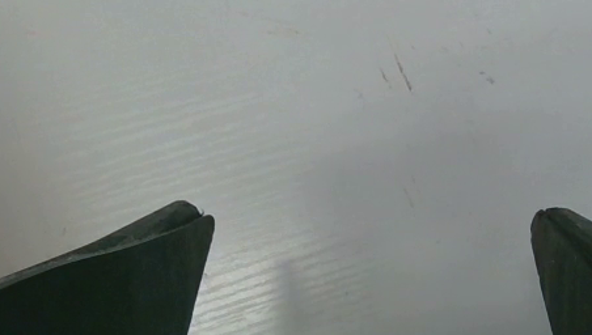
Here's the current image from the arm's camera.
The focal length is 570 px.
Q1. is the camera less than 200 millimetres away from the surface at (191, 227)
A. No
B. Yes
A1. B.

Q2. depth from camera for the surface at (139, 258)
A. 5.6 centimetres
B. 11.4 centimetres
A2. B.

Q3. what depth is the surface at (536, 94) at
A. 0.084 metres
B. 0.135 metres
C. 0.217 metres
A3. C.

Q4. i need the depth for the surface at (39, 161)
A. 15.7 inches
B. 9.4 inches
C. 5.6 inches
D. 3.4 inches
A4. B.

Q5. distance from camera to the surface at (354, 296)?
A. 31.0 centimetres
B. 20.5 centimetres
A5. B.

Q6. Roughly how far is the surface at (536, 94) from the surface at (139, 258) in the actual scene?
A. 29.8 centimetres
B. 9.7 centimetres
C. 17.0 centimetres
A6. C.

